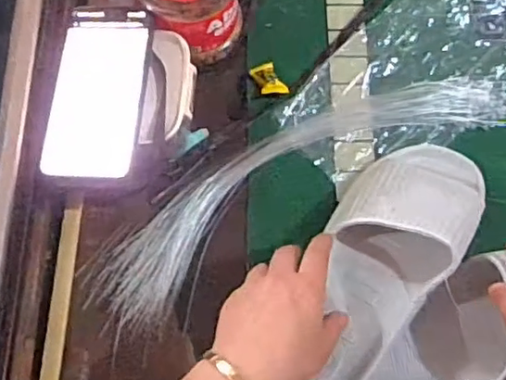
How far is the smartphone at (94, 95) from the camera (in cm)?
49.8
